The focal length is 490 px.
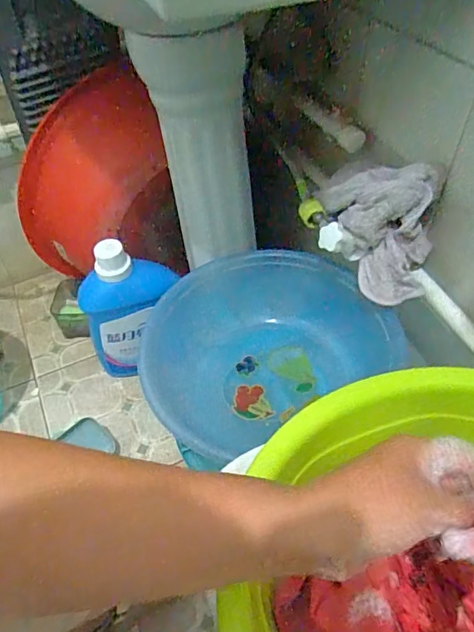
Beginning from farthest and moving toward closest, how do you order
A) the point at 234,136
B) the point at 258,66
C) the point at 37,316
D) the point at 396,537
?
the point at 37,316 → the point at 234,136 → the point at 258,66 → the point at 396,537

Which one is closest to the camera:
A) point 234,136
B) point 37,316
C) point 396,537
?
point 396,537

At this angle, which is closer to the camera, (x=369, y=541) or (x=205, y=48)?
(x=369, y=541)

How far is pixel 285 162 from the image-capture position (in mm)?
819

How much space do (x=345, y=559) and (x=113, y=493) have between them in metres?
0.13

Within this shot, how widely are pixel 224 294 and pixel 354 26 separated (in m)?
0.39

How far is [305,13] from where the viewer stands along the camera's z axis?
1.925 feet

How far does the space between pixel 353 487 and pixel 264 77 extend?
58.1 cm

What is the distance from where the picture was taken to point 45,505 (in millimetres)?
259

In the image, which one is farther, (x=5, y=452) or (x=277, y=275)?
(x=277, y=275)

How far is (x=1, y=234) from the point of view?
105.2 cm

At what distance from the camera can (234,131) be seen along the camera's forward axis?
29.43 inches

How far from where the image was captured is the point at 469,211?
1.927ft

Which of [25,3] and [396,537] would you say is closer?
[396,537]

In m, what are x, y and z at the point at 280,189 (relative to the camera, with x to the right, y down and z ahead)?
(0.076, -0.224, 0.862)

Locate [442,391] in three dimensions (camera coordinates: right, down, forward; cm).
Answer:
(17.2, 6.3, 40.7)

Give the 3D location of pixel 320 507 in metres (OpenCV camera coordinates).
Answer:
(0.045, 0.104, 0.265)

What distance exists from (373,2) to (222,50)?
19.4 centimetres

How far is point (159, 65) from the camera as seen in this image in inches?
24.62

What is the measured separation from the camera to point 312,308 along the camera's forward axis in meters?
0.71

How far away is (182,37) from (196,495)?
1.725ft

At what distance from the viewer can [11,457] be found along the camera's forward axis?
0.908 feet

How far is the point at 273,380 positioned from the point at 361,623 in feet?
1.21
